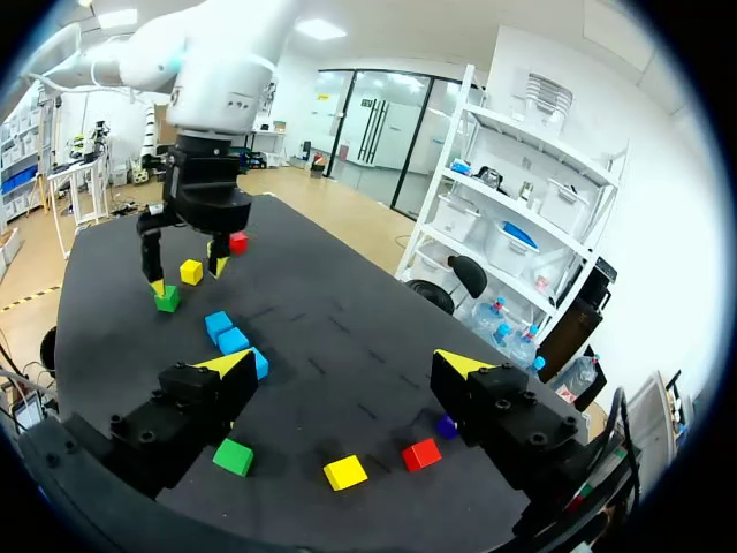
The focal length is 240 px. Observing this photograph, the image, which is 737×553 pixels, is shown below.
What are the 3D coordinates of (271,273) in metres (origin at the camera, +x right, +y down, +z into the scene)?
(-0.154, 0.010, 0.445)

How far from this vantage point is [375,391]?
29.6 centimetres

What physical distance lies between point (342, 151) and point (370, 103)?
0.983 metres

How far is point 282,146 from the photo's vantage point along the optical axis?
404.1cm

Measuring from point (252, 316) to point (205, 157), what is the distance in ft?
0.803

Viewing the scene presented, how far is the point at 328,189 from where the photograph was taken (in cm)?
363.8

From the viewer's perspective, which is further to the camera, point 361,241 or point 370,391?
point 361,241

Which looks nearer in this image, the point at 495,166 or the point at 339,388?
the point at 339,388

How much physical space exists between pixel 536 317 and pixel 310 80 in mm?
4915

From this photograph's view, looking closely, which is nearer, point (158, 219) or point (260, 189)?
point (158, 219)

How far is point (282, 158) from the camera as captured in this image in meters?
4.093

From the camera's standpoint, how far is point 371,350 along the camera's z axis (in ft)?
1.169

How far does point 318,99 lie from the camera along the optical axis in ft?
12.273

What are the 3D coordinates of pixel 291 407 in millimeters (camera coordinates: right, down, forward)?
(-71, 163, 247)

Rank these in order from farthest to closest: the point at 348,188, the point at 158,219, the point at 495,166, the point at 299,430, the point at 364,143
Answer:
1. the point at 348,188
2. the point at 364,143
3. the point at 495,166
4. the point at 299,430
5. the point at 158,219

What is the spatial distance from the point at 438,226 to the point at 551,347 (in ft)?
3.916

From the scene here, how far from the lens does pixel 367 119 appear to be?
130.37 inches

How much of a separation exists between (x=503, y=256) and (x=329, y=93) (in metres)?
4.051

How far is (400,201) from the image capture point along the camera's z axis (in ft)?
11.411

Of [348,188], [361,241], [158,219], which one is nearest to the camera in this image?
[158,219]

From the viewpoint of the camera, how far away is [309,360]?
31.3 cm

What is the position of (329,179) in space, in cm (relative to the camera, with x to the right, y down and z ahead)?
(-40.2, -159.0, 412.4)

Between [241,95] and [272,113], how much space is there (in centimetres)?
443.2
